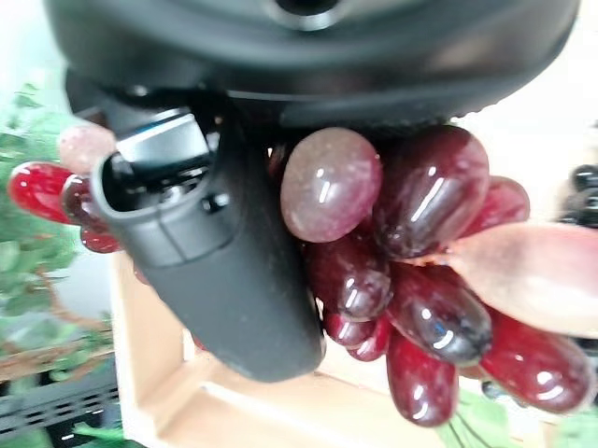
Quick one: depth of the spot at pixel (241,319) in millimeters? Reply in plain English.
The distance from the camera to the spot at pixel (241,319) comes out to 70 millimeters.

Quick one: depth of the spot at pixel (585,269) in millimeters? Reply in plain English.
The distance from the camera to the spot at pixel (585,269) comes out to 62 millimeters.

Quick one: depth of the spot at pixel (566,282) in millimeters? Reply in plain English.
The distance from the camera to the spot at pixel (566,282) comes out to 63 millimeters.

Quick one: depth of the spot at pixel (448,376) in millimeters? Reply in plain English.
The distance from the camera to the spot at pixel (448,376) comes out to 80 millimeters.

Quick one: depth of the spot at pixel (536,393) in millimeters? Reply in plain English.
The distance from the camera to the spot at pixel (536,393) comes out to 67 millimeters.

